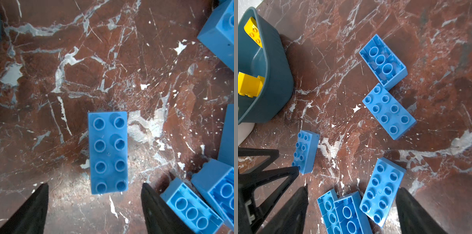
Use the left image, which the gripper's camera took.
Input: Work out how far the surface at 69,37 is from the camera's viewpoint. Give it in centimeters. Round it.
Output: 11 centimeters
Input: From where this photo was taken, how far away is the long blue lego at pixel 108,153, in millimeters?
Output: 106 millimeters
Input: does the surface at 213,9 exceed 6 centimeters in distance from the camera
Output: yes
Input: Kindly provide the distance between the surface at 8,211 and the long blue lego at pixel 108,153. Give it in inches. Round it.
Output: 4 inches
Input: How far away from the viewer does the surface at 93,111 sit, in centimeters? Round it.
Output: 12 centimeters
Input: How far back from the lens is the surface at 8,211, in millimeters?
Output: 106 millimeters
